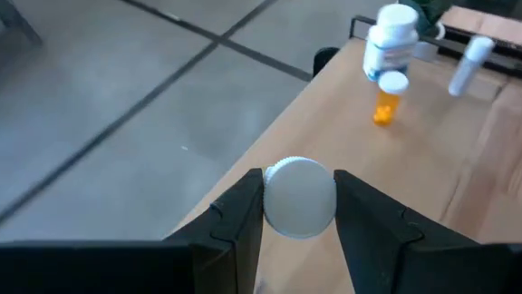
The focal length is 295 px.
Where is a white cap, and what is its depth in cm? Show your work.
Position in the image: (298, 197)
Edge pixels: (299, 157), (299, 239)
Size in pixels = 239 - 157 = 82 px
Actual size ≈ 2.5 cm
Distance = focal length × actual size / size in pixels = 295 × 2.5 / 82 = 9.0 cm
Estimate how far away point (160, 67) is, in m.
2.017
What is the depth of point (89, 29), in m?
2.418
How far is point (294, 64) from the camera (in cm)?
189.6
